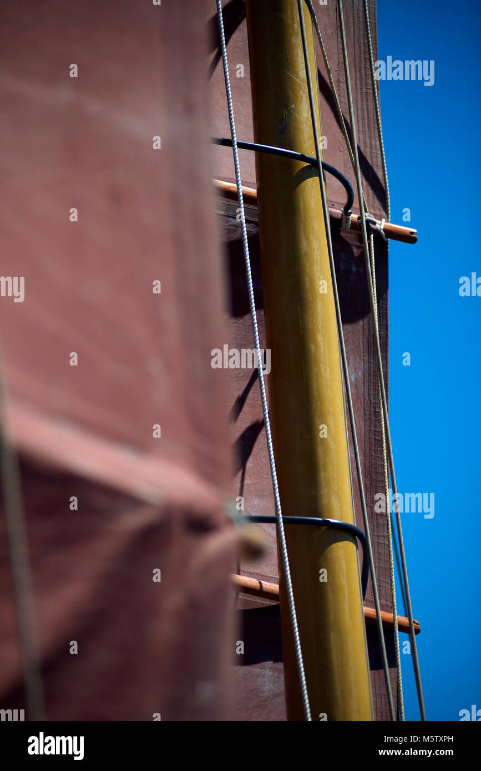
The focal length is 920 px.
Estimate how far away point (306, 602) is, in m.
2.304
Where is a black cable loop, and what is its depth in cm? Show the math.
Pixel: (295, 158)
Endpoints: (213, 136), (352, 189)
Size in the image = sqrt((352 - 213)**2 + (189 - 136)**2) = 149 px
Physical size ~ 41.0 cm
Depth = focal length * physical size / size in the image = 920 * 41.0 / 149 = 253.2 cm
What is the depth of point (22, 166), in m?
1.572
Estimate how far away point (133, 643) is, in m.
1.532
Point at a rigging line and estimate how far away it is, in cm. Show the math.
Pixel: (388, 506)
Endpoints: (369, 237), (400, 719)
Size in the image = sqrt((400 - 369)**2 + (719 - 237)**2) = 483 px
Physical size ~ 138.4 cm
Depth = focal length * physical size / size in the image = 920 * 138.4 / 483 = 263.6 cm
